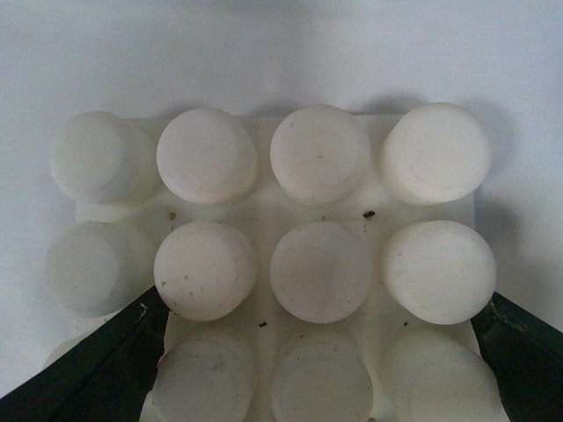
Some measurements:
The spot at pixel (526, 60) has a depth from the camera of 0.110 m.
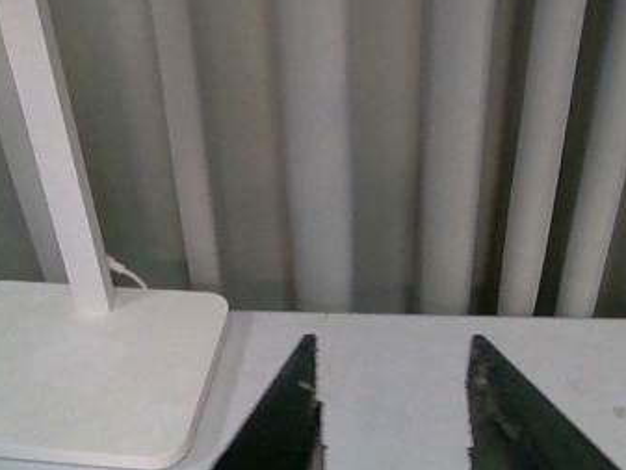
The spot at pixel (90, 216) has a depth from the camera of 0.505 m.
